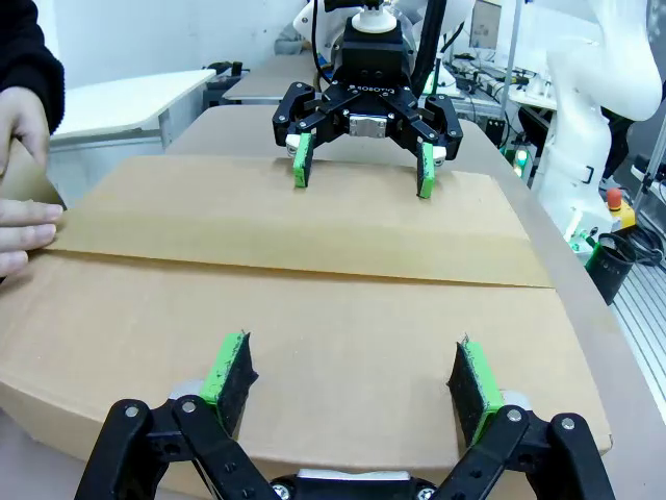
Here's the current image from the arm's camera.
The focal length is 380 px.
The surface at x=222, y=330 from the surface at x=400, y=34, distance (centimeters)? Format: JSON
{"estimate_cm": 27.5}
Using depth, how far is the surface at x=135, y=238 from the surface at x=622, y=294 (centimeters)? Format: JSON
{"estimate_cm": 74.1}
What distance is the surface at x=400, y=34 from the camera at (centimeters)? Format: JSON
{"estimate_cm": 28.2}
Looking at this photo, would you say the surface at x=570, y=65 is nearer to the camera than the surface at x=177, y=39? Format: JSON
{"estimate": true}
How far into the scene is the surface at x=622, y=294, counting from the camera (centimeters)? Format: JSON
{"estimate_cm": 54.8}
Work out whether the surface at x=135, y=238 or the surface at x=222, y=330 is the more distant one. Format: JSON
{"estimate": "surface at x=135, y=238"}
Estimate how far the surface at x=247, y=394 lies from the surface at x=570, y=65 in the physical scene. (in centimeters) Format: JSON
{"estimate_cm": 66.9}
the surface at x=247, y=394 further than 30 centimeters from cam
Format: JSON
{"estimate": false}
